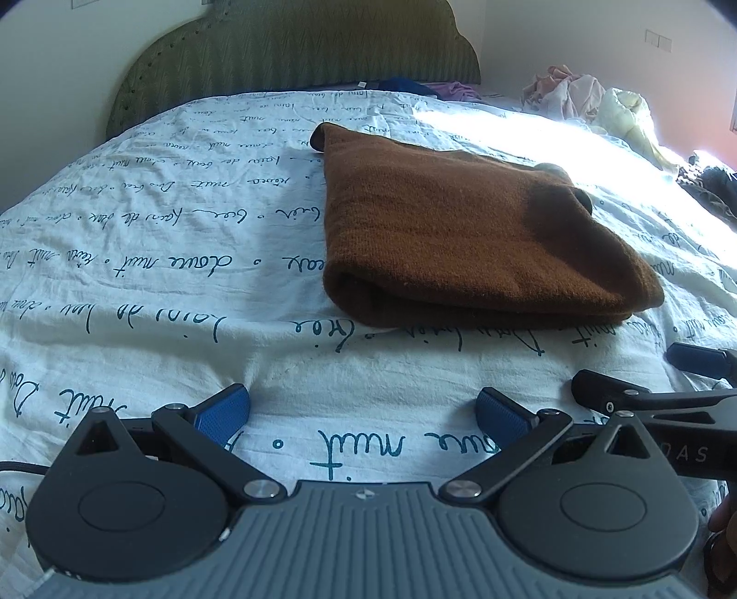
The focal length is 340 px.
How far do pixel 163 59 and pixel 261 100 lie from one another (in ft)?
1.809

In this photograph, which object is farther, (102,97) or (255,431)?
(102,97)

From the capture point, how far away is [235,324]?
0.153 meters

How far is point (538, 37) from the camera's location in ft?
4.741

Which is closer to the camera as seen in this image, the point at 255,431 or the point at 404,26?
the point at 255,431

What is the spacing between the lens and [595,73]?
1.325 metres

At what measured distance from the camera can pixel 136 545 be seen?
0.037m

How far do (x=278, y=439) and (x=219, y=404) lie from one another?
0.029 m

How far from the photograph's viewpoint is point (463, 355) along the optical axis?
0.162m

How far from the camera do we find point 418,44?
1.364m

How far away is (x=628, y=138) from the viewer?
1.997 ft

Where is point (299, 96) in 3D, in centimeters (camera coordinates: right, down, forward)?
(-12.1, -40.8, 56.5)

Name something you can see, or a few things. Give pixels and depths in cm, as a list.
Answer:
- folded brown garment [465, 240]: 18.5 cm
- green padded headboard [295, 51]: 100.5 cm

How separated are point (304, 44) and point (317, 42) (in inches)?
2.43

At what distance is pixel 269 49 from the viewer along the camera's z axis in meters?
0.933

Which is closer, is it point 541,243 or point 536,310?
point 536,310

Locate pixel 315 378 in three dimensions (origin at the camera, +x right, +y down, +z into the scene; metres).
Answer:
(-0.021, 0.031, 0.149)

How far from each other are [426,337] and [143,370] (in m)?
0.142
